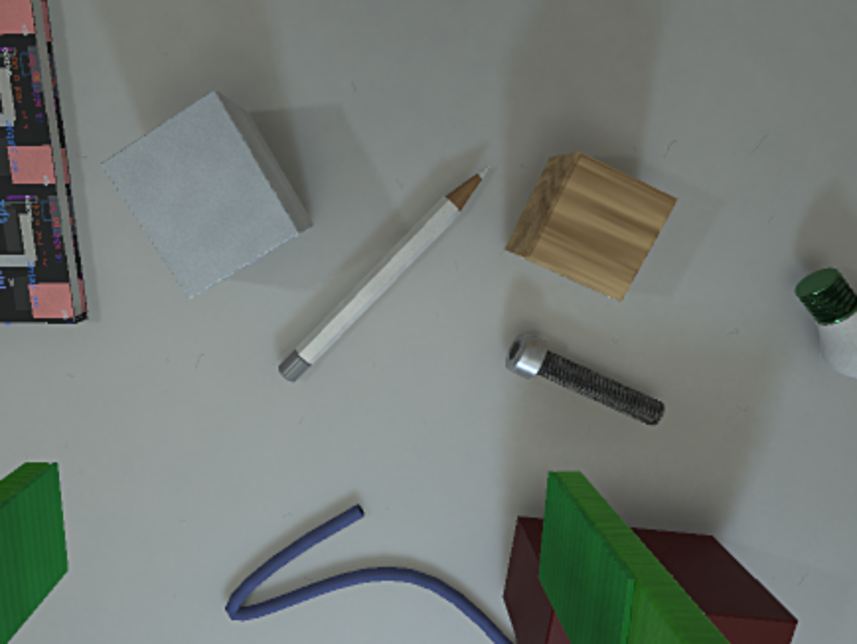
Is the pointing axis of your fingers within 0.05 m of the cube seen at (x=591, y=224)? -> nope
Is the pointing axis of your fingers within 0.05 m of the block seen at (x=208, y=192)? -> nope
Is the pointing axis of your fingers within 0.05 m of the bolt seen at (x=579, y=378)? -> nope
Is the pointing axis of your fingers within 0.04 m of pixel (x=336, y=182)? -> nope
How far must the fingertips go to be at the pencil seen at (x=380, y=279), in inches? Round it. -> 6 in
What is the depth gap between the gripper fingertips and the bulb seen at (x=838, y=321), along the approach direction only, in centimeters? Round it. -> 14 cm
